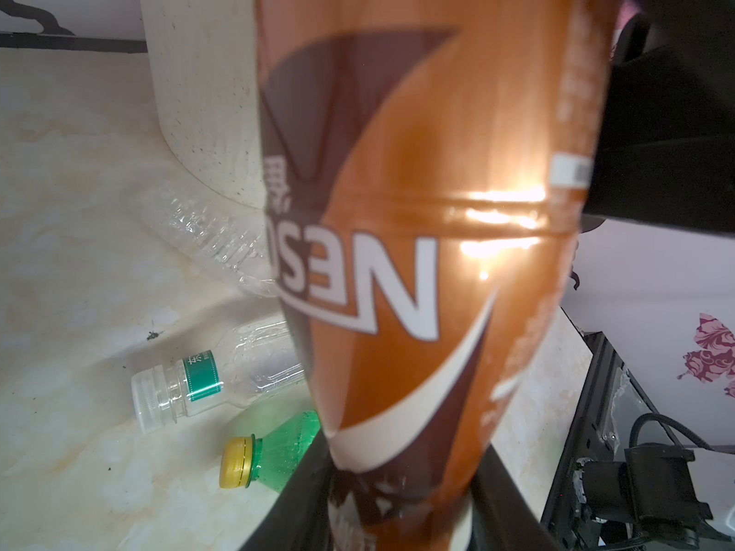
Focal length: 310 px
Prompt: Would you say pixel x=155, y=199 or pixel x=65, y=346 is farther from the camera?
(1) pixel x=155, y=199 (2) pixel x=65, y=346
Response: 1

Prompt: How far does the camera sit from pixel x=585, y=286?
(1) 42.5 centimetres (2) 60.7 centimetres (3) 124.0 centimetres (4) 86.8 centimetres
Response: 2

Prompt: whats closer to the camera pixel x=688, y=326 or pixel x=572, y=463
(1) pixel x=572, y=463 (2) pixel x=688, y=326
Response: 1

